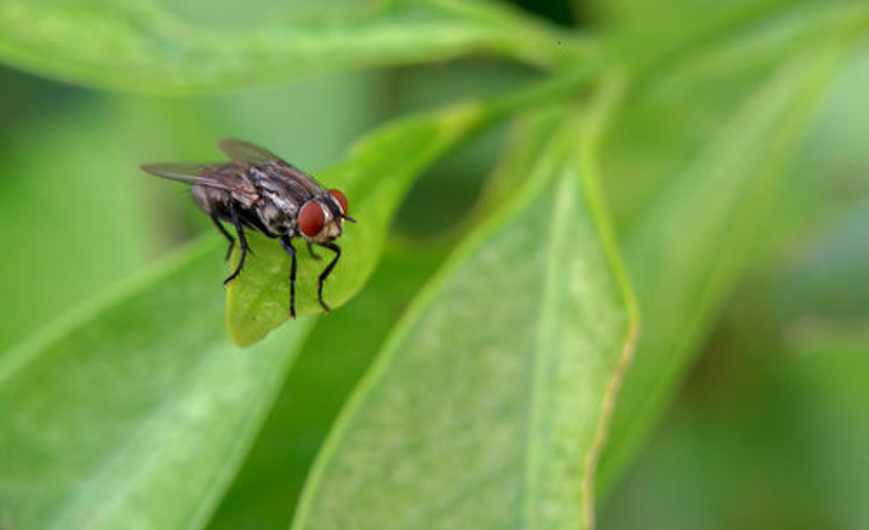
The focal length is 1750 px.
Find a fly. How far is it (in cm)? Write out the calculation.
Pixel: (265, 204)
Edge pixels: (143, 164), (339, 247)
Size in pixels = √((339 - 143)² + (247 - 164)²) = 213 px
Real size ≈ 1.0 cm
Distance = focal length · real size / size in pixels = 1750 · 1.0 / 213 = 8.2 cm
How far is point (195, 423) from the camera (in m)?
0.07
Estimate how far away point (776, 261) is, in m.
0.11
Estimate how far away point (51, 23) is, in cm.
8.2
